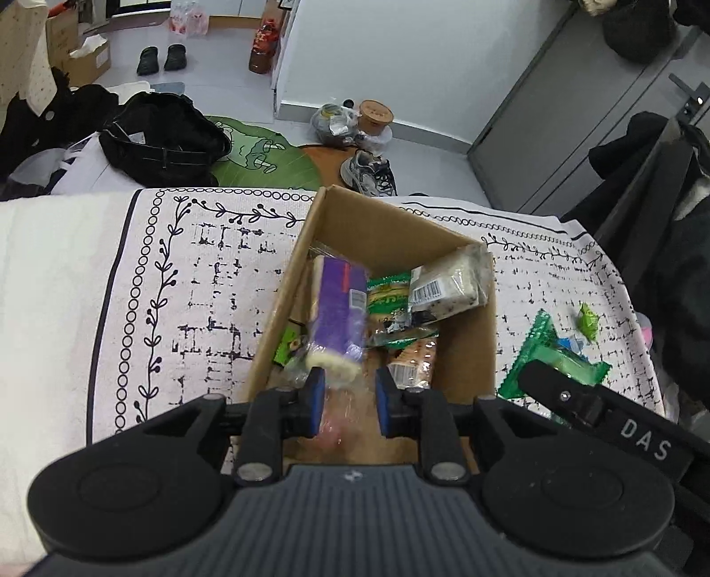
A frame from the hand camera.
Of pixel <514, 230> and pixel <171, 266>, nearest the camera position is pixel <171, 266>.
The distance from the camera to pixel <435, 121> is 1.274 m.
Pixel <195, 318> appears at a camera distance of 0.254 m.
